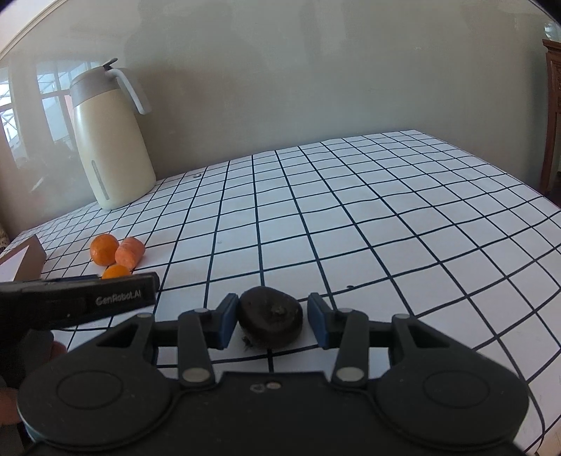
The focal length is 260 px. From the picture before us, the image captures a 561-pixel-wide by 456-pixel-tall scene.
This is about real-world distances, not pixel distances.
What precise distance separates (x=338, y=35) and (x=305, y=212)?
40.6 centimetres

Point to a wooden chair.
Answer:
(552, 123)

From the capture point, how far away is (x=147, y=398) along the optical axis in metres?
0.045

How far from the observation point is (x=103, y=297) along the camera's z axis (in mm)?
119

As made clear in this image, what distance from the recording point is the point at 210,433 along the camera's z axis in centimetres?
3.9

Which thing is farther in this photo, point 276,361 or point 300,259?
point 300,259

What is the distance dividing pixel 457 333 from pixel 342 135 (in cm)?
47.1

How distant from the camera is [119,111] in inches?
14.06

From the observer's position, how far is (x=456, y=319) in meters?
0.130

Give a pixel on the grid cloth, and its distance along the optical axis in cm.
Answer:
(386, 228), 22.5 cm

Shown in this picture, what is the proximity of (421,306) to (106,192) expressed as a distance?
482mm

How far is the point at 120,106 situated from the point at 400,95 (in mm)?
560

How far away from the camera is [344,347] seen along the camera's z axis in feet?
0.230

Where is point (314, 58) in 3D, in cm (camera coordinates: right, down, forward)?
(8.0, -35.2, 42.0)

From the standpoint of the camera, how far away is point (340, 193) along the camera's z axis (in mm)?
298

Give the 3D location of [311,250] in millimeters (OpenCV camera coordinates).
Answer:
(32, 10, 221)

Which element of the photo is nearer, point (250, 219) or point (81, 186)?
point (250, 219)

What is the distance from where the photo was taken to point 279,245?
0.238m

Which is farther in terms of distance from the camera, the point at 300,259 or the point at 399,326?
the point at 300,259
